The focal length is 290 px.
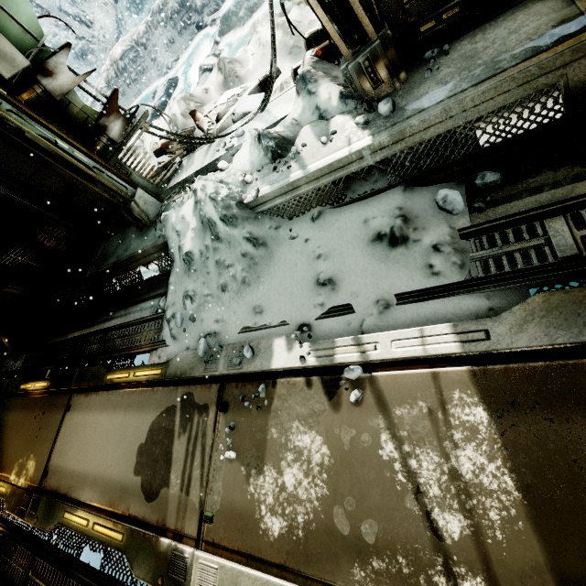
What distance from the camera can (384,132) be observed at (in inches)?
105

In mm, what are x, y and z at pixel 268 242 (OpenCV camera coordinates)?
(-281, -588, 3389)

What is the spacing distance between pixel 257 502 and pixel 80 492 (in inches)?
117

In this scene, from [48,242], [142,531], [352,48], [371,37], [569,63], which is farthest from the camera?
[48,242]

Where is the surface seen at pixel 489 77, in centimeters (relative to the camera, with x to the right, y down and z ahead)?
(152, -167, 227)

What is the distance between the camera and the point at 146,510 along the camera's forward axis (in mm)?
3090

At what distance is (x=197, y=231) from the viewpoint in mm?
3789

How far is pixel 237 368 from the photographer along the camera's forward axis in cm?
309

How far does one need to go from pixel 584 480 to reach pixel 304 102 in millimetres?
4021

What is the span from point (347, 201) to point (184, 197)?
273 cm

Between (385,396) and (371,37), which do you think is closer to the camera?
(385,396)

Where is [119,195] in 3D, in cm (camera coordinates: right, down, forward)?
(-269, -151, 455)

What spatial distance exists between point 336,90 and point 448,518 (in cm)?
384

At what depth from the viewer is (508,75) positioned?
2.19m

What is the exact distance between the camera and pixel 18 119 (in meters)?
3.51

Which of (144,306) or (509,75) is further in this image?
(144,306)

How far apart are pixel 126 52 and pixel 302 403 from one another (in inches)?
786

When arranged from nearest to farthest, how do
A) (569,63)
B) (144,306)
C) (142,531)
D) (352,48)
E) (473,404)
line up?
(473,404)
(569,63)
(352,48)
(142,531)
(144,306)

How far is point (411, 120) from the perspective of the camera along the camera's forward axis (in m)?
2.54

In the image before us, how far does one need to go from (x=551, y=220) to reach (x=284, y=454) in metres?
2.69

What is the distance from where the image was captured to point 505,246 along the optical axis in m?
2.14

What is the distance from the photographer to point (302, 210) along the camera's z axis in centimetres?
330
